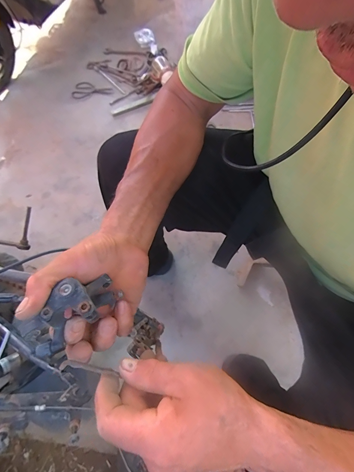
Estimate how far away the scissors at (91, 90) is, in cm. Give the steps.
Edges: (71, 94), (111, 88)
True size across the line of sight ~ 19.2 cm
Apparent size = sqrt((111 - 71)**2 + (94 - 88)**2) = 40 px
Focal length ~ 260 px
Depth = focal length * true size / apparent size = 260 * 19.2 / 40 = 124.8 cm
